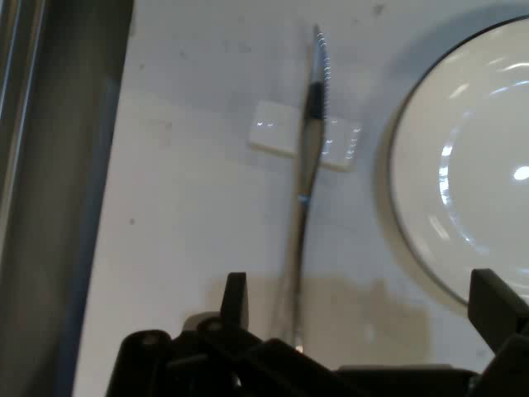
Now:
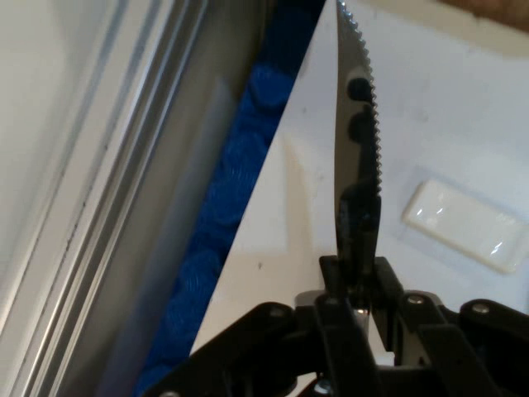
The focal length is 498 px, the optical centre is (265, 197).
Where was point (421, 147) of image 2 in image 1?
[253, 76]
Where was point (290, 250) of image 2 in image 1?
[156, 200]
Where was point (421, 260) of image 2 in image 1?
[274, 180]
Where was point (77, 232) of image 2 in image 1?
out of view
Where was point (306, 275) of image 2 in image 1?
[175, 220]
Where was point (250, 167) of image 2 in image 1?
hidden
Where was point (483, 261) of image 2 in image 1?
[325, 167]
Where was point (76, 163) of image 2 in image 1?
out of view
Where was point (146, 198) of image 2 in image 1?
[44, 199]
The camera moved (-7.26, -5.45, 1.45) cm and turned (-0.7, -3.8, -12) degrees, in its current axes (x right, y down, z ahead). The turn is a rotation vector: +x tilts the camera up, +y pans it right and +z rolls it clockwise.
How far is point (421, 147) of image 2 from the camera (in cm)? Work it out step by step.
Match in image 1: (253, 76)
Lens distortion: small
With the camera's turn undone = (253, 76) rotated by (0.7, 3.8, 12) degrees = (312, 73)
Parallax in x = 312 - 421 = -109 px
Pixels from centre = 312 - 265 = 47 px
Depth = (focal length · move right - pixels from centre · move ahead) / parallax = (498 · (-7.26) - 47 · 1.45) / (-109) = (-3615.48 - 68.15) / (-109) = -3683.63 / (-109) = 33.8 cm
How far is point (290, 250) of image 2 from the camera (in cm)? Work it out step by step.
Match in image 1: (156, 200)
Lens distortion: small
With the camera's turn undone = (156, 200) rotated by (0.7, 3.8, 12) degrees = (192, 175)
Parallax in x = 192 - 290 = -98 px
Pixels from centre = 192 - 265 = -73 px
Depth = (focal length · move right - pixels from centre · move ahead) / parallax = (498 · (-7.26) - (-73) · 1.45) / (-98) = (-3615.48 - (-105.85)) / (-98) = -3509.63 / (-98) = 35.8 cm
